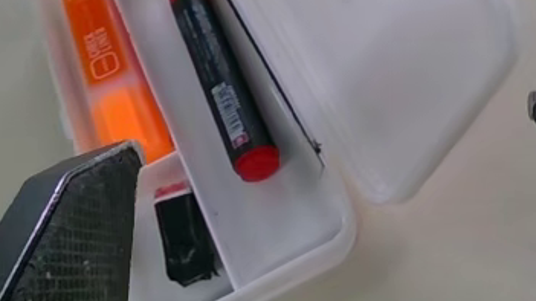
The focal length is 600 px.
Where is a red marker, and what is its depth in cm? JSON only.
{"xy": [248, 141], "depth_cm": 22.5}
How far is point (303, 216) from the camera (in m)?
0.22
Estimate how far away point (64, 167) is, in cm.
8.3
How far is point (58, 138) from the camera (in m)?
0.25
